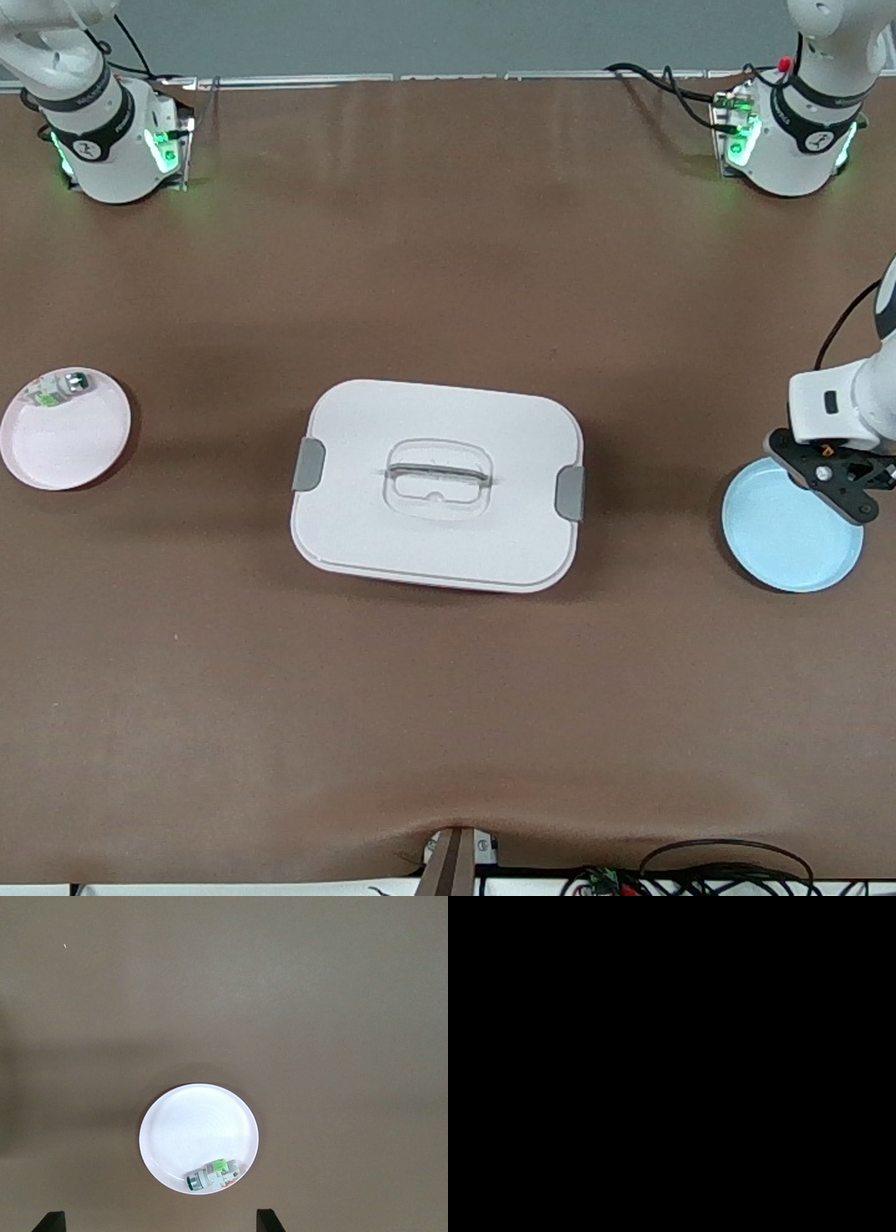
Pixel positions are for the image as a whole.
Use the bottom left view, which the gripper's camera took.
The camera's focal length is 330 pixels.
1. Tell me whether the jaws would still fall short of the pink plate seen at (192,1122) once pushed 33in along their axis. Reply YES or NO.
NO
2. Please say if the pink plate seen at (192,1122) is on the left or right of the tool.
Right
